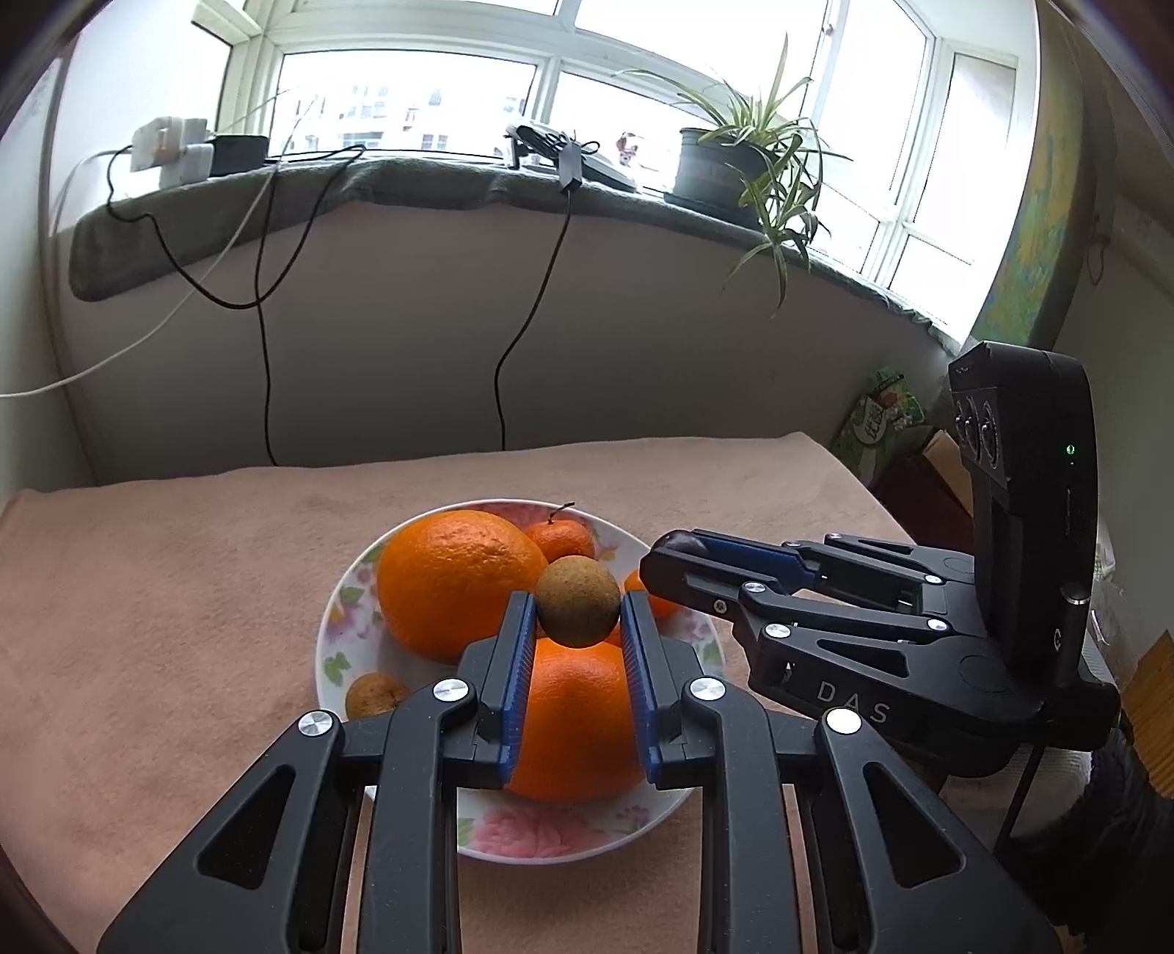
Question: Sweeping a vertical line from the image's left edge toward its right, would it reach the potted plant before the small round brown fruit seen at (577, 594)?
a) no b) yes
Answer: a) no

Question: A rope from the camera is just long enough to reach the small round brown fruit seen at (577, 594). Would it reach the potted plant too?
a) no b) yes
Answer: a) no

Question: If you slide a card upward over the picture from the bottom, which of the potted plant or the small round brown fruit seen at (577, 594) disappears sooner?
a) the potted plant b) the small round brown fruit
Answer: b) the small round brown fruit

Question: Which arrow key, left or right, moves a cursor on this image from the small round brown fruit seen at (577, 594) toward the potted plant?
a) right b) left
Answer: a) right

